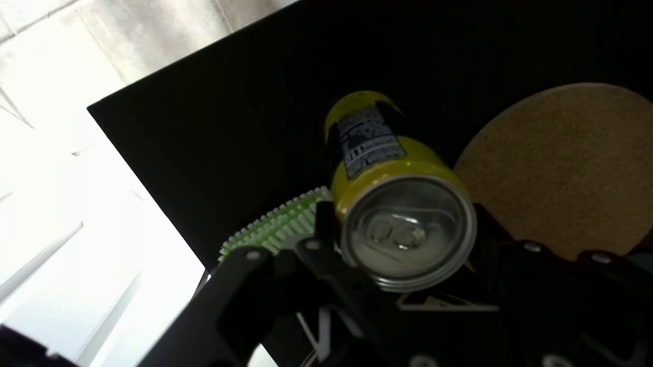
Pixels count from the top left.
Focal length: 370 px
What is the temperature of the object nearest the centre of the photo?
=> The temperature cannot be determined from the photo.
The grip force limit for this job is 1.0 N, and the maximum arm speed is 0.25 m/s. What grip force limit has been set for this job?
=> The grip force limit has been set to 1.0 N.
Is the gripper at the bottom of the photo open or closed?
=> The gripper appears to be open, with its dark parts spread apart to either side.
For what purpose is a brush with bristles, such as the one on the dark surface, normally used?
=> Scrubbing or cleaning surfaces.
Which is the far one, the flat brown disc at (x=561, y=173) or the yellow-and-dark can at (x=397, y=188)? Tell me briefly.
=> The flat brown disc sits farther back.
